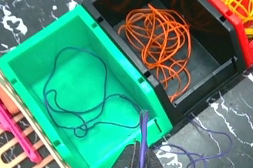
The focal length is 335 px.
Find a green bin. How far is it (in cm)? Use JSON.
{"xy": [26, 60], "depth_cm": 40.1}
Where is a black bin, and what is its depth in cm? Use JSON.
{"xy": [226, 23], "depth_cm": 38.5}
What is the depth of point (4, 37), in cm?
47.9
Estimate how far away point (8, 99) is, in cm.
42.7
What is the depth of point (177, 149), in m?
0.426
